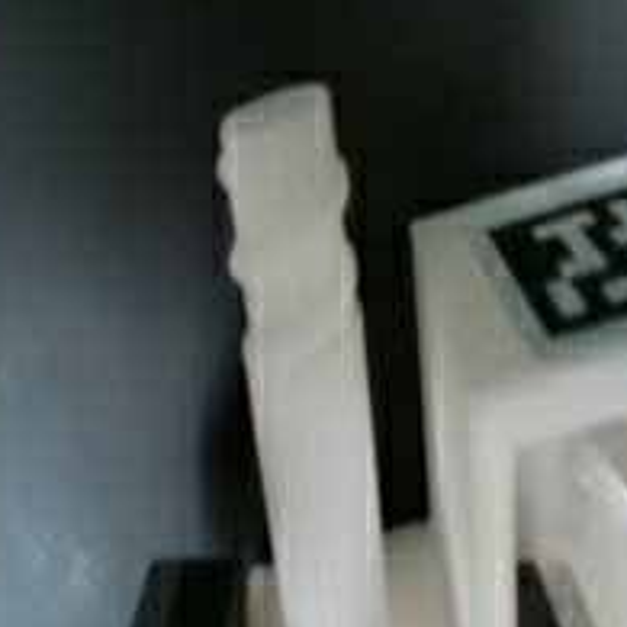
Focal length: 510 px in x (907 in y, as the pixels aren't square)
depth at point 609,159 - 7.5 centimetres
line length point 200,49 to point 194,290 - 2.0 centimetres
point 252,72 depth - 7.3 centimetres
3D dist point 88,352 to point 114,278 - 0.9 centimetres
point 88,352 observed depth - 8.0 centimetres
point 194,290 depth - 7.8 centimetres
